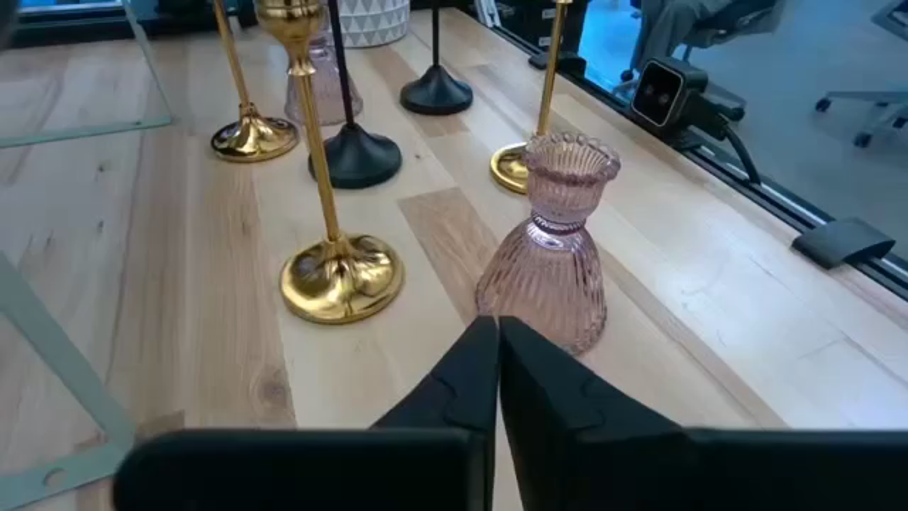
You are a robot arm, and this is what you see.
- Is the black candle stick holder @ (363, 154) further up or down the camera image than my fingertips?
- up
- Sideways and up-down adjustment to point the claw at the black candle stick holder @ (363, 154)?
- left by 7.8 centimeters, up by 1.5 centimeters
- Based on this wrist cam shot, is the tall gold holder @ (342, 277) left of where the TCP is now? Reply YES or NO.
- YES
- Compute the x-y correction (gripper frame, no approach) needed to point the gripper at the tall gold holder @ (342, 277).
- left by 7.0 centimeters, down by 3.4 centimeters
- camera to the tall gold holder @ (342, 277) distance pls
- 23.9 centimeters
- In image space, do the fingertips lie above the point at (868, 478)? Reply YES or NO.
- YES
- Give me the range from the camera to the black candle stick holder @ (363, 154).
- 32.9 centimeters
